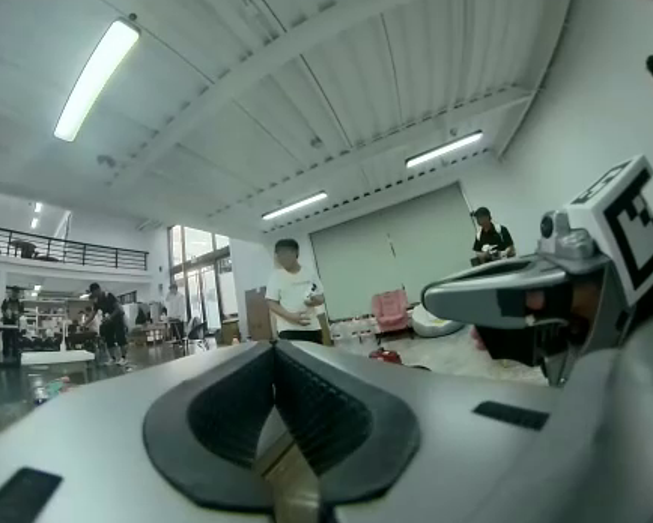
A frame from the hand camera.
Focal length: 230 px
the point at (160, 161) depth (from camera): 1955 millimetres.
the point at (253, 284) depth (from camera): 5438 millimetres.
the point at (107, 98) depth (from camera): 979 millimetres.
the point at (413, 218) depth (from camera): 4763 millimetres.
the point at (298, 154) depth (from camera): 2674 millimetres.
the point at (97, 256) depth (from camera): 4177 millimetres.
